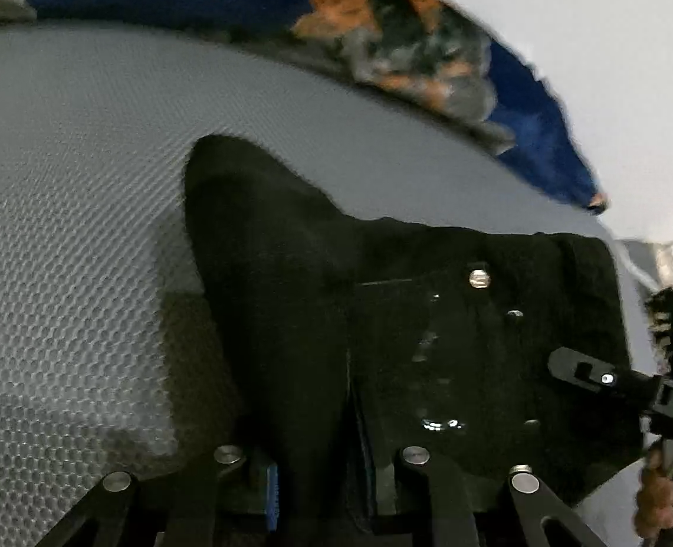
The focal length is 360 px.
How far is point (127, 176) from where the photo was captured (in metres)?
0.172

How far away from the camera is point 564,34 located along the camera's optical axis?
340 millimetres

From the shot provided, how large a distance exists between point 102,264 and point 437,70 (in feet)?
1.128

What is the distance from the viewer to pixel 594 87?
414 millimetres

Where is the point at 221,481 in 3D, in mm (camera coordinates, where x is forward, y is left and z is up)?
(68, 25, -46)

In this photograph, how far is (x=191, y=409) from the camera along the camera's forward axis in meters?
0.136

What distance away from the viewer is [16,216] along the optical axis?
0.129m

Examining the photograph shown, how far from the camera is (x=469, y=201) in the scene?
0.329m

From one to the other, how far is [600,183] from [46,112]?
88.4cm

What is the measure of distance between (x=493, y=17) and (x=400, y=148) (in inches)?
9.60

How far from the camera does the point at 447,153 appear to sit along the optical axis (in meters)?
0.357

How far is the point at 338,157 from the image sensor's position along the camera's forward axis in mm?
263

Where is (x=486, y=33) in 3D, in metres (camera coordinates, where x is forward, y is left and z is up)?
(0.316, -0.172, 0.269)

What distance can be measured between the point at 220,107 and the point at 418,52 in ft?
0.681

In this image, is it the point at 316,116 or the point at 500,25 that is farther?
the point at 500,25

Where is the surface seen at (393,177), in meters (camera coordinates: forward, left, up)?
(0.284, -0.046, 0.077)

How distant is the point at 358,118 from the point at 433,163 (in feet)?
0.276

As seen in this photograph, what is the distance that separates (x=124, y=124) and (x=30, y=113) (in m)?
0.072

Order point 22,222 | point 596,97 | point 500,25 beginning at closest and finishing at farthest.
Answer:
point 22,222 → point 500,25 → point 596,97

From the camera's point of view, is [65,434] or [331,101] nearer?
[65,434]

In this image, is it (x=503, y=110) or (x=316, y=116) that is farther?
(x=503, y=110)

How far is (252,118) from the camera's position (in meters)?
0.240

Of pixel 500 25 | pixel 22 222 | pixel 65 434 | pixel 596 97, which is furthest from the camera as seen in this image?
pixel 596 97
